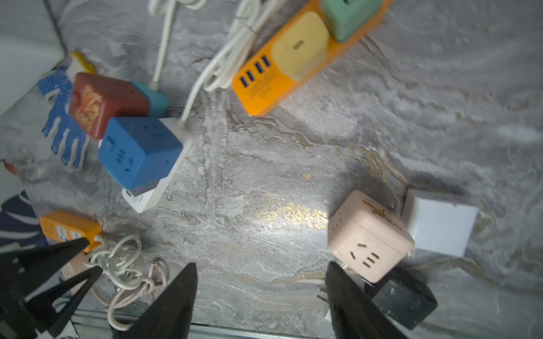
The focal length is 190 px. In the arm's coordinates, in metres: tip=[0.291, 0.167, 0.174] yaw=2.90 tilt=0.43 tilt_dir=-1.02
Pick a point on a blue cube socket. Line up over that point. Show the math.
Blue cube socket: pixel (140, 150)
Where the gripper would land: (303, 187)
Offset right in the picture ~ -0.166 m
Offset up in the picture ~ 0.047 m
Picture right, in the arm's axes = (cos(yaw), sin(yaw)) = (cos(2.90), sin(2.90)) = (-0.971, 0.239)
Picture up, in the arm's axes = (-sin(yaw), cos(yaw)) = (-0.239, -0.971)
Move = offset right * picture right + offset up * picture up = -0.166 * (-0.971, 0.239) + 0.047 * (-0.239, -0.971) = (0.150, -0.085) m
Target = tip + move = (0.291, 0.167) + (0.150, -0.085) = (0.441, 0.082) m
Distance to move = sqrt(0.150**2 + (-0.085)**2) = 0.172 m
Already lined up (within 0.02 m)? 0.172 >= 0.02, so no
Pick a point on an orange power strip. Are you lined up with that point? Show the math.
Orange power strip: pixel (261, 86)
Where the gripper would land: (303, 187)
Offset right in the picture ~ -0.046 m
Offset up in the picture ~ 0.111 m
Picture right, in the arm's axes = (cos(yaw), sin(yaw)) = (cos(2.90), sin(2.90)) = (-0.971, 0.239)
Picture up, in the arm's axes = (-sin(yaw), cos(yaw)) = (-0.239, -0.971)
Move = offset right * picture right + offset up * picture up = -0.046 * (-0.971, 0.239) + 0.111 * (-0.239, -0.971) = (0.018, -0.119) m
Target = tip + move = (0.291, 0.167) + (0.018, -0.119) = (0.309, 0.048) m
Distance to move = sqrt(0.018**2 + (-0.119)**2) = 0.120 m
Lined up (within 0.02 m)? 0.120 >= 0.02, so no
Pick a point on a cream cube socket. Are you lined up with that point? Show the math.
Cream cube socket: pixel (370, 241)
Where the gripper would land: (303, 187)
Offset right in the picture ~ 0.070 m
Offset up in the picture ~ -0.028 m
Picture right, in the arm's axes = (cos(yaw), sin(yaw)) = (cos(2.90), sin(2.90)) = (-0.971, 0.239)
Picture up, in the arm's axes = (-sin(yaw), cos(yaw)) = (-0.239, -0.971)
Move = offset right * picture right + offset up * picture up = 0.070 * (-0.971, 0.239) + (-0.028) * (-0.239, -0.971) = (-0.061, 0.044) m
Target = tip + move = (0.291, 0.167) + (-0.061, 0.044) = (0.230, 0.211) m
Distance to move = sqrt((-0.061)**2 + 0.044**2) = 0.075 m
Lined up (within 0.02 m)? 0.075 >= 0.02, so no
